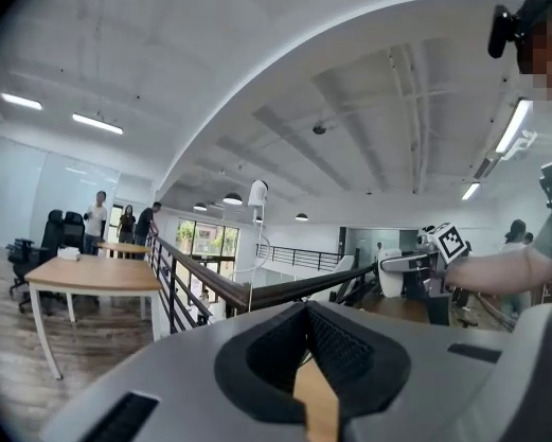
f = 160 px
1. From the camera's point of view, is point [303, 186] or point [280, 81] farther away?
point [303, 186]
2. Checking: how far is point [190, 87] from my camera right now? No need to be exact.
2.3 m
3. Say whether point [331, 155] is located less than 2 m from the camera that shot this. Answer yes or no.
no
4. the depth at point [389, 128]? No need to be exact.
2.4 m
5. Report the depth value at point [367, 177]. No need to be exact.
4.8 m
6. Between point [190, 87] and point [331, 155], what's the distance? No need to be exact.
3.6 m
